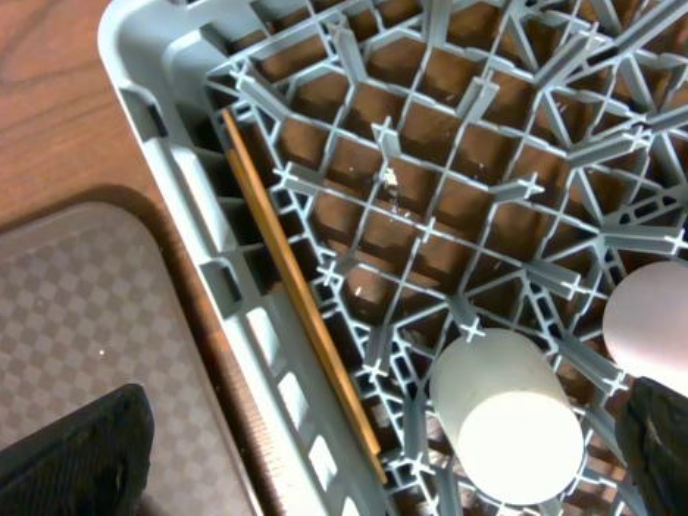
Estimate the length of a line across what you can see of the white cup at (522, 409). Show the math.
Physical span ~ 6.0 cm
Edges: (451, 445), (562, 390)
Span in pixels = sqrt((562 - 451)**2 + (445 - 390)**2) = 124 px
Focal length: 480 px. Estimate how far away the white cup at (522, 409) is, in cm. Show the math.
Depth = focal length * physical span / span in pixels = 480 * 6.0 / 124 = 23.2 cm
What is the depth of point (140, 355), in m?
0.340
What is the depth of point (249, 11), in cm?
27.7
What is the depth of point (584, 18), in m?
0.297
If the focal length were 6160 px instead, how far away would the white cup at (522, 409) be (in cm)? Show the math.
Depth = focal length * physical span / span in pixels = 6160 * 6.0 / 124 = 298.1 cm
